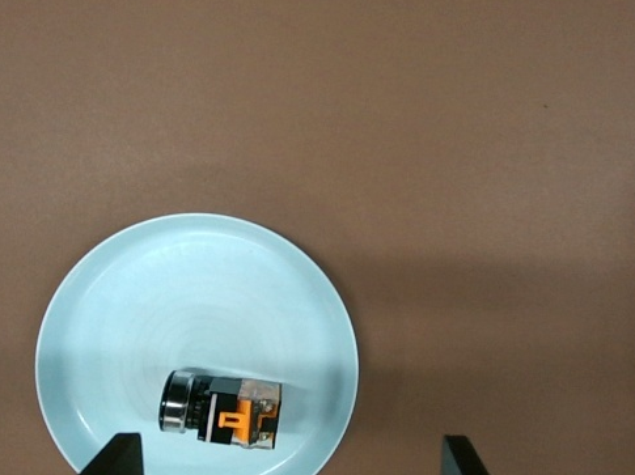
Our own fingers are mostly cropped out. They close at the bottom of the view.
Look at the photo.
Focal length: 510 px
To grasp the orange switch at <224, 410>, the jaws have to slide left.
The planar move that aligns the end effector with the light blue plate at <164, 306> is 8.6 cm to the left and 2.8 cm up.
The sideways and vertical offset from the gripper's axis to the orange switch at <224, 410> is 4.5 cm to the left and 2.5 cm down.
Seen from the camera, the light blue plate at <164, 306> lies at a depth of 30.6 cm.
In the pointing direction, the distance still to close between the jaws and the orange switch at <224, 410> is 11.4 cm.
